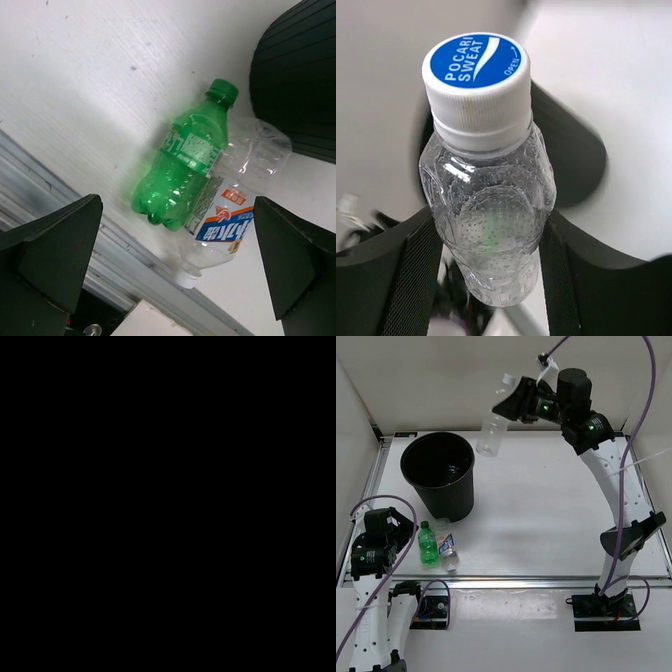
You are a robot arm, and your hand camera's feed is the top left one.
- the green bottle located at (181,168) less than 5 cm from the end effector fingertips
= No.
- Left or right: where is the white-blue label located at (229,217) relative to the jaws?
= right
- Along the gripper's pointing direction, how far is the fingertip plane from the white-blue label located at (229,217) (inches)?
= 2.3
